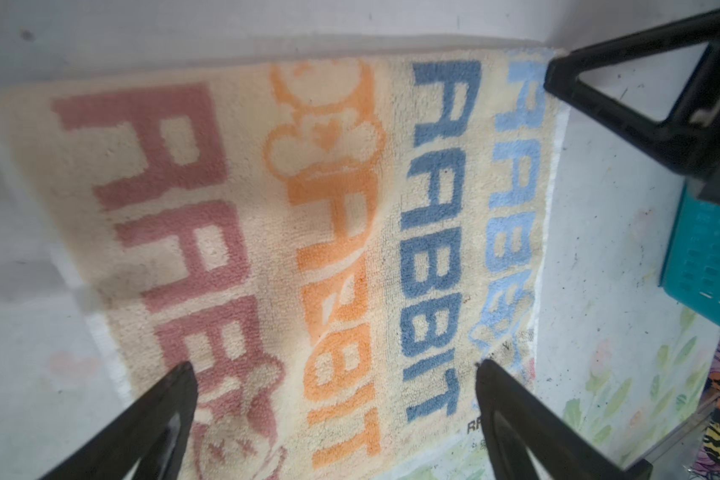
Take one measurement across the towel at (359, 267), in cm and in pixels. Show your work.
True span ≈ 26.3 cm
Edges: (73, 288), (543, 254)
Span in pixels = sqrt((543 - 73)^2 + (288 - 254)^2) = 471 px
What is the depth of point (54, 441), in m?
0.118
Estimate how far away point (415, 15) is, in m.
0.132
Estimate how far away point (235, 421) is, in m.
0.145
